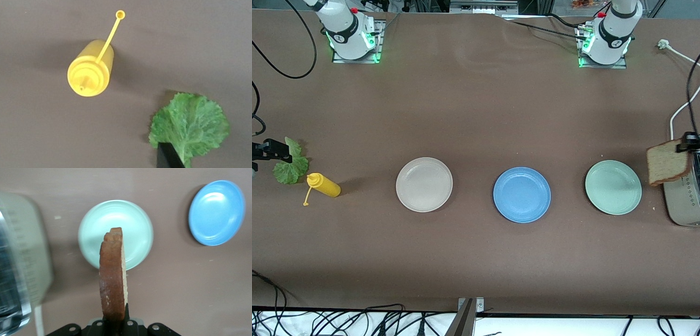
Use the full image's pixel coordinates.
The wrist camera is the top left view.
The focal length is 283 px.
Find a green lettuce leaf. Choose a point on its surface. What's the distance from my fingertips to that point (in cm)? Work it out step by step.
Where the fingertips would meet: pixel (77, 148), depth ≈ 16.4 cm
Green lettuce leaf: pixel (189, 127), depth ≈ 43.8 cm
Forward = object depth − fingertip depth = 43.8 − 16.4 = 27.4 cm
Right of the fingertips ≈ 15.7 cm
Down from the fingertips ≈ 6.7 cm
Distance = √(forward² + right² + down²) = √(27.4² + 15.7² + 6.7²) = 32.3 cm
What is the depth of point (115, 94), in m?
0.461
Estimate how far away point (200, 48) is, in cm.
43.6
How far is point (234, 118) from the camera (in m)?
0.448
